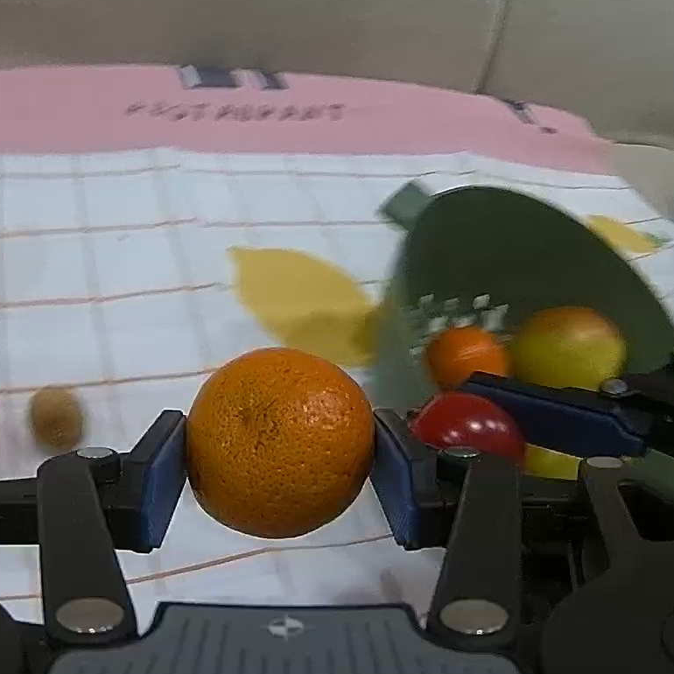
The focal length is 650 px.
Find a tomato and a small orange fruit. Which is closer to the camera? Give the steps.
Tomato: pixel (453, 418), depth ≈ 15.8 cm
Small orange fruit: pixel (278, 422), depth ≈ 12.5 cm
Compare the depths: 12.5 < 15.8
Answer: small orange fruit
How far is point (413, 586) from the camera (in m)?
0.26
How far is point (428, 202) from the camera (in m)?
0.31
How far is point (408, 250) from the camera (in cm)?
29.9
